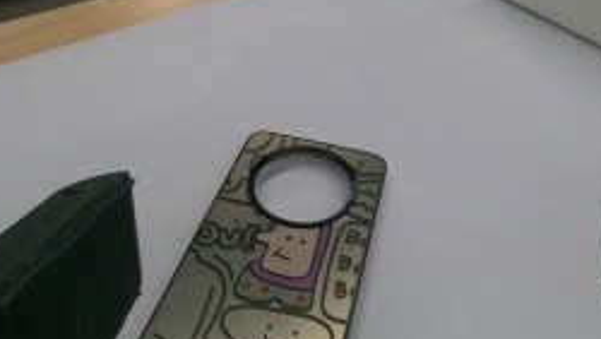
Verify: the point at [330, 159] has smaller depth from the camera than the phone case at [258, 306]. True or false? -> false
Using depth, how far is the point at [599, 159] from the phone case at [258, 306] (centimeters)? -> 21.5 centimetres
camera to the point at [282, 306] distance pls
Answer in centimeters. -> 21.3 centimetres
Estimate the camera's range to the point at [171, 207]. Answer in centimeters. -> 26.0 centimetres
